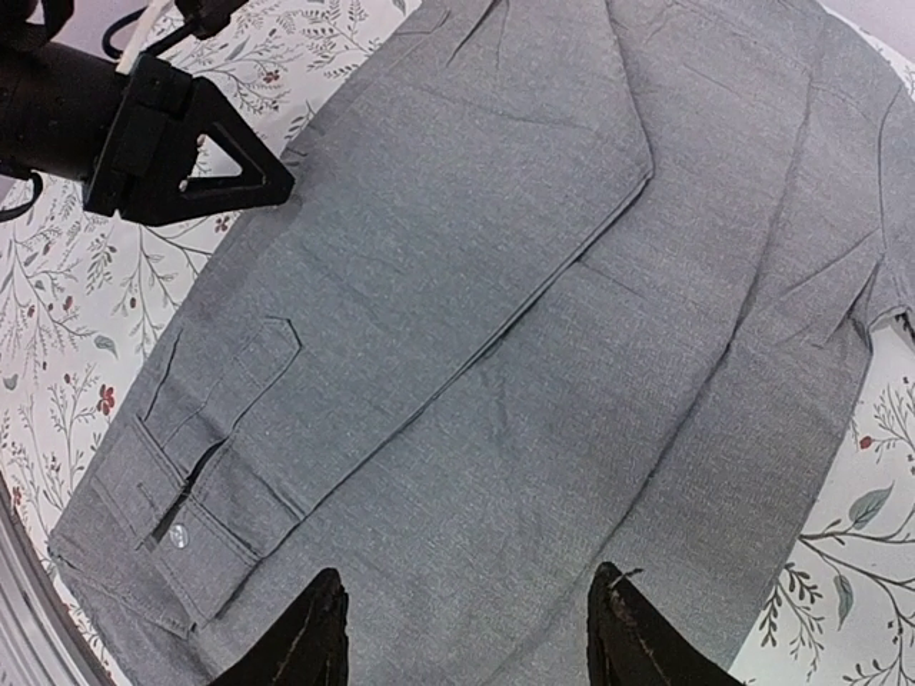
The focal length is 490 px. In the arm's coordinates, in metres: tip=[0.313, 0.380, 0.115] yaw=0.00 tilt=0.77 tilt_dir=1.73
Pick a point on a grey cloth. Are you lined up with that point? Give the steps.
Grey cloth: pixel (541, 332)
Going straight down, the gripper lands at: (505, 542)
Error right in the picture ≈ 0.020 m
Error up in the picture ≈ 0.091 m
Picture right, in the arm's axes = (cos(yaw), sin(yaw)) = (cos(0.00), sin(0.00)) = (1.000, 0.000)
Picture up, in the arm's axes = (-sin(yaw), cos(yaw)) = (0.000, 1.000)
Move = error right × picture right + error up × picture up = 0.020 × (1.000, 0.000) + 0.091 × (0.000, 1.000) = (0.020, 0.091) m
New position = tip + move = (0.313, 0.380) + (0.020, 0.091) = (0.333, 0.471) m
Length of the move = √(0.020² + 0.091²) = 0.093 m
Lined up (within 0.02 m)? 0.093 ≥ 0.02, so no
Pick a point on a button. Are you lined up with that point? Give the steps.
Button: pixel (179, 535)
Going straight down, the gripper lands at: (505, 542)
Error right in the picture ≈ -0.166 m
Error up in the picture ≈ -0.006 m
Picture right, in the arm's axes = (cos(yaw), sin(yaw)) = (cos(0.00), sin(0.00)) = (1.000, 0.000)
Picture up, in the arm's axes = (-sin(yaw), cos(yaw)) = (0.000, 1.000)
Move = error right × picture right + error up × picture up = -0.166 × (1.000, 0.000) + (-0.006) × (0.000, 1.000) = (-0.166, -0.006) m
New position = tip + move = (0.313, 0.380) + (-0.166, -0.006) = (0.147, 0.374) m
Length of the move = √((-0.166)² + (-0.006)²) = 0.166 m
Lined up (within 0.02 m)? 0.166 ≥ 0.02, so no
